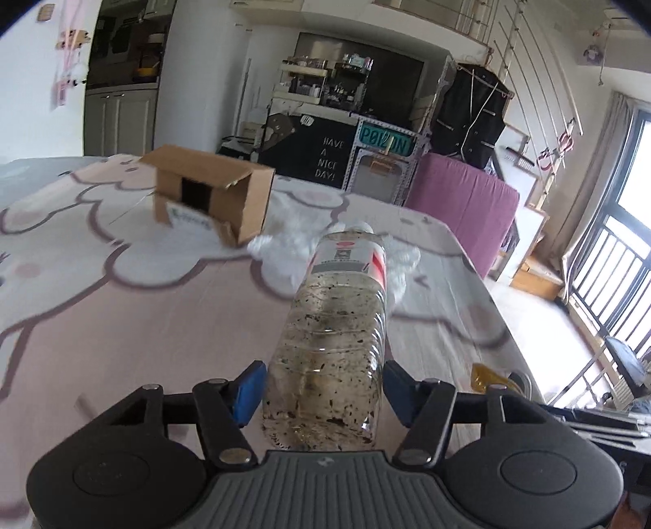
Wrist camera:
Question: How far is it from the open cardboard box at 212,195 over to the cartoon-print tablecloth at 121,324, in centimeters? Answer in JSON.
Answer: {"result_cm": 16}

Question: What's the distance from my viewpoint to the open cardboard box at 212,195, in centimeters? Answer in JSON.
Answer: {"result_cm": 29}

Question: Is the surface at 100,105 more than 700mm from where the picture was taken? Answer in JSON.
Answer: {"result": true}

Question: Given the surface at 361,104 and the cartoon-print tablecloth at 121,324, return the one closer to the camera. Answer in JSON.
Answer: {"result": "cartoon-print tablecloth at 121,324"}

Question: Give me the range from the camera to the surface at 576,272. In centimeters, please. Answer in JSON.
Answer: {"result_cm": 218}

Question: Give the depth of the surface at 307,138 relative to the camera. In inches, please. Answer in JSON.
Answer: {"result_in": 72}

